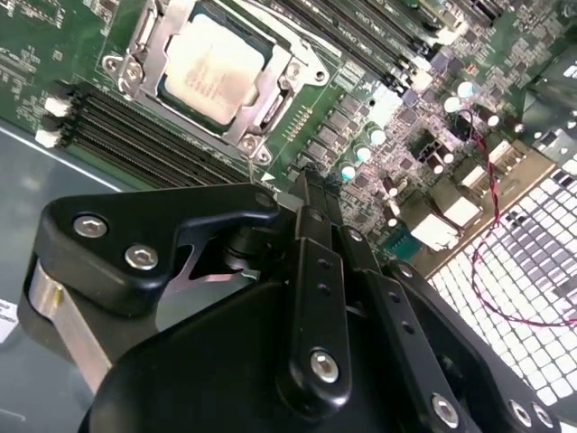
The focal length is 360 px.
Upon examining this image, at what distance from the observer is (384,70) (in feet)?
0.595

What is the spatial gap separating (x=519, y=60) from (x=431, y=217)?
9.1cm

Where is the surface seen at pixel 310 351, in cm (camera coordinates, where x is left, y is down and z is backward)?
(-0.4, 2.4, -6.4)

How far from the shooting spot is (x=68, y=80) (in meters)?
0.189

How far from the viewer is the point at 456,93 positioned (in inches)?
7.26

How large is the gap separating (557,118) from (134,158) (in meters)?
0.229

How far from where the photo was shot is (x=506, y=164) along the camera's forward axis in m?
0.196

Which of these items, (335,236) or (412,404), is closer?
(412,404)

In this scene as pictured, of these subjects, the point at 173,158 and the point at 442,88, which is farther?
the point at 173,158

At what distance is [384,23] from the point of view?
171mm

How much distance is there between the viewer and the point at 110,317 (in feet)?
0.226

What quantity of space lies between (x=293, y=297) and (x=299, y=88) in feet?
0.451

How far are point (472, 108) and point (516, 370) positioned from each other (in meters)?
0.132

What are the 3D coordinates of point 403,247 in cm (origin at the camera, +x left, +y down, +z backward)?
(-7.5, 2.0, -23.6)

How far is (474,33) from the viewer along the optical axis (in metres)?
0.175

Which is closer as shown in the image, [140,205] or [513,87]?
[140,205]

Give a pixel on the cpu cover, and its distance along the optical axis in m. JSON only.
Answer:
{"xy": [270, 104], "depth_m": 0.190}

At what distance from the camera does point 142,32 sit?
171mm
